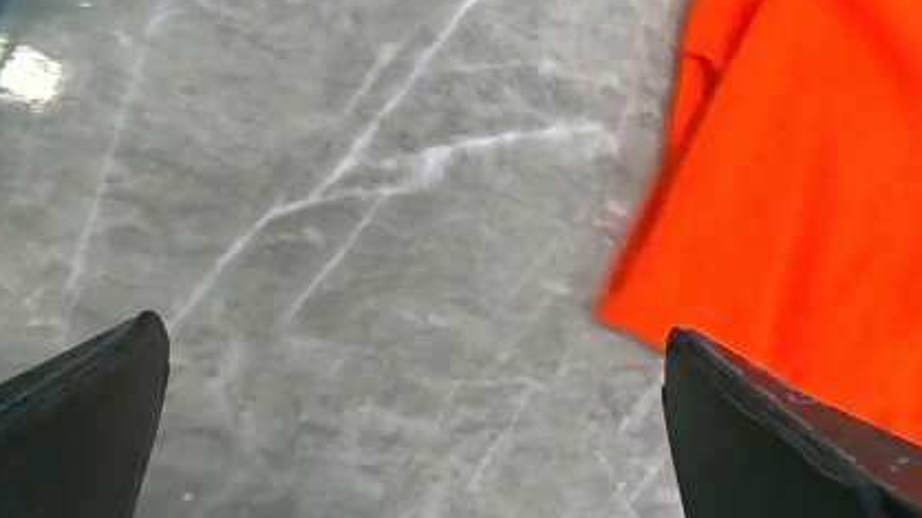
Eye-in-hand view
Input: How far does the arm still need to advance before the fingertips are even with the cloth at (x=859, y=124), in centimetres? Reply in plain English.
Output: The axial distance from the jaws to the cloth at (x=859, y=124) is 23.1 centimetres.
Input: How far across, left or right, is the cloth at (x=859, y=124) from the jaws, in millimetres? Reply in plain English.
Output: To be in line with the cloth at (x=859, y=124), the fingertips should slide 203 millimetres right.
